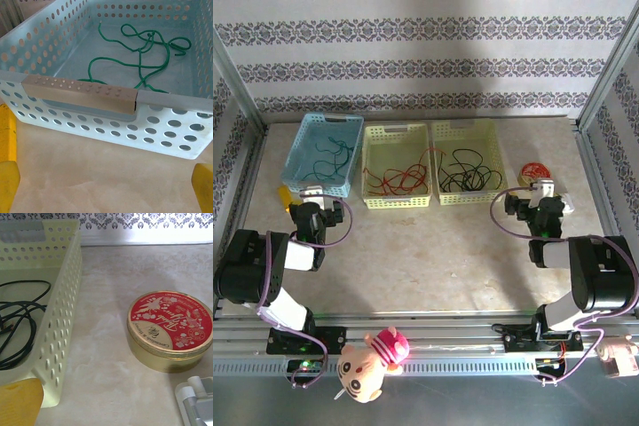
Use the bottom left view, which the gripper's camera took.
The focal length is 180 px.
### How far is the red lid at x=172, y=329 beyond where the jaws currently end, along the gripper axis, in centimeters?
around 9.2 cm

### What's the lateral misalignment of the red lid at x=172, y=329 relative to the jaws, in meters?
right by 0.045 m

